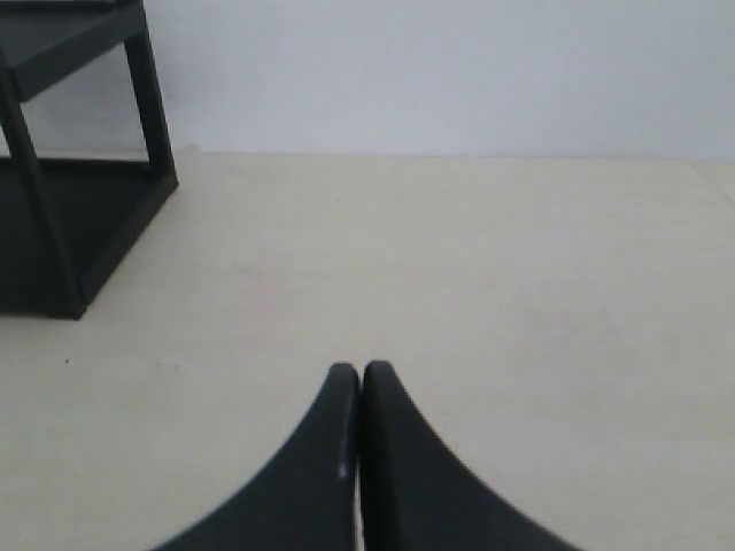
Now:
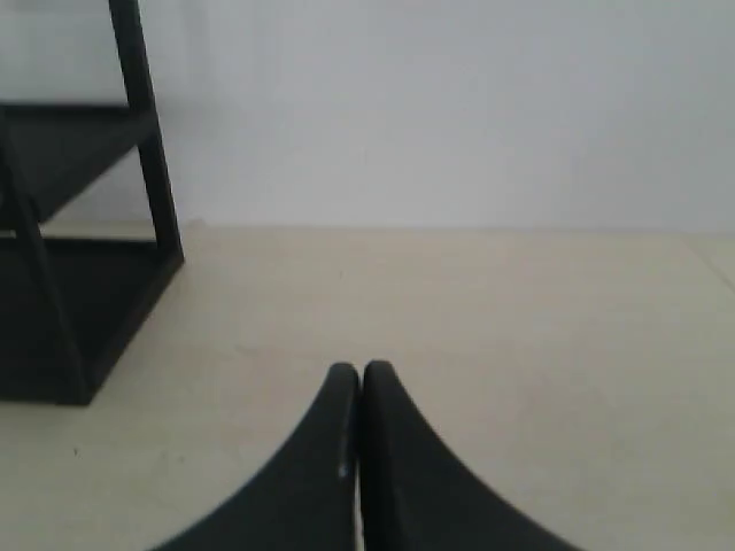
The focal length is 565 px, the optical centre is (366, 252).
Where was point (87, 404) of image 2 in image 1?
[80, 318]
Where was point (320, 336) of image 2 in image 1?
[321, 256]
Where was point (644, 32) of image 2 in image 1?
out of view
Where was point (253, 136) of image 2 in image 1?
[248, 53]
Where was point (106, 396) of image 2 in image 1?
[98, 310]
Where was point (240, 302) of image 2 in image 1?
[237, 223]
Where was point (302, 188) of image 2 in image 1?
[301, 112]
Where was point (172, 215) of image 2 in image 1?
[165, 134]
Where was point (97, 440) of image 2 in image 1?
[89, 350]
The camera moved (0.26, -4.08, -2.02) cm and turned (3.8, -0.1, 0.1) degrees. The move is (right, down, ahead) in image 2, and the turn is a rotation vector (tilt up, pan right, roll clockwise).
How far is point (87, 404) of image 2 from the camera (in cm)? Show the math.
Match in image 1: (80, 318)
Lens distortion: small
Without the rotation = (80, 318) rotated by (-3.8, 0.1, -0.1) degrees = (79, 357)
Shift in y = 357 − 404 = -47 px
Pixels from centre = 357 − 252 = 105 px
Depth = (focal length × move down − pixels from centre × move ahead) ÷ shift = (565 × (-4.08) − 105 × (-2.02)) ÷ (-47) = (-2305.2 − (-212.1)) ÷ (-47) = -2093.1 ÷ (-47) = 44.5 cm
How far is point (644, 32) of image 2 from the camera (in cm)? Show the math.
Match in image 1: out of view, so can't triangulate
Estimated depth ≈ 57.2 cm
